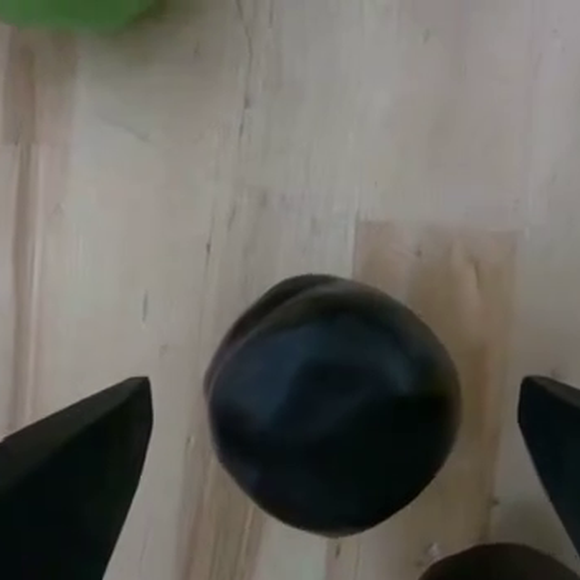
> vertical distance from gripper axis to the dark fruit at <331, 380> (tool frame)?
0.7 centimetres up.
